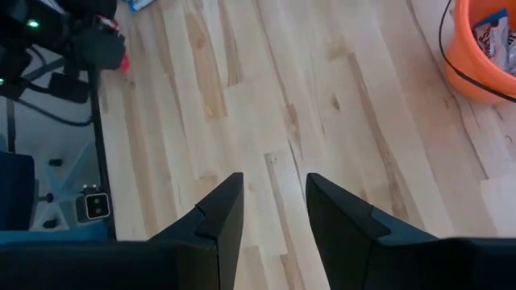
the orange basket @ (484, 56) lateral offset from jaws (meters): right: 0.19
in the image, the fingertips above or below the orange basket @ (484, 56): below
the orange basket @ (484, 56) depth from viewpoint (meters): 0.23
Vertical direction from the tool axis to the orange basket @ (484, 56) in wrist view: up
